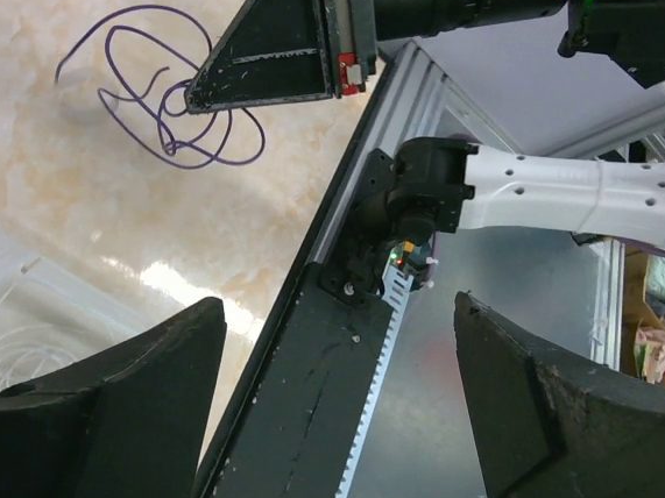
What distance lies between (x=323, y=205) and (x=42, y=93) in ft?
0.907

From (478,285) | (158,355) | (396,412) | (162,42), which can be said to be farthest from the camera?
(478,285)

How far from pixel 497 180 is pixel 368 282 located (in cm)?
17.7

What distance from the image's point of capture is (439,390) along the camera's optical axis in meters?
0.533

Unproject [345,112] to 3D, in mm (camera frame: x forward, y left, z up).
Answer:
(558, -16, 168)

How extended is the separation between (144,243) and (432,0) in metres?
0.293

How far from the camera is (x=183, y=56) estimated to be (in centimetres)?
45.1

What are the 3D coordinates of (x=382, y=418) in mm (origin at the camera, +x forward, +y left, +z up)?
(479, -53, -179)

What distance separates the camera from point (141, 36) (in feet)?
1.413

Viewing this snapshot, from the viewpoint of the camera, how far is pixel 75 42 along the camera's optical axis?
394mm

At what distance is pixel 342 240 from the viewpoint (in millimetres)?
496

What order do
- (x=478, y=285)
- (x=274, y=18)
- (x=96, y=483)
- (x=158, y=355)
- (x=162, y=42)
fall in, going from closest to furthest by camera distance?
(x=96, y=483), (x=158, y=355), (x=274, y=18), (x=162, y=42), (x=478, y=285)

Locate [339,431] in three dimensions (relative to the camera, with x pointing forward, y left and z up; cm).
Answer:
(44.3, -0.7, -17.8)

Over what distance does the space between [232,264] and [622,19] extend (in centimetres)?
34.0

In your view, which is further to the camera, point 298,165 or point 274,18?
point 298,165

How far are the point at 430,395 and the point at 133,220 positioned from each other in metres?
0.368

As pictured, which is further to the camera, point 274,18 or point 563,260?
point 563,260

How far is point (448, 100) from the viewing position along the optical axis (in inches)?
26.77

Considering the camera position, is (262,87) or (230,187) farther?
(230,187)

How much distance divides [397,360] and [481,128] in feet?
1.330

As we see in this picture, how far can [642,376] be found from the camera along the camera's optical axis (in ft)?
6.471

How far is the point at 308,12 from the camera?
224mm

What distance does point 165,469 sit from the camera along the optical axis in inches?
3.92
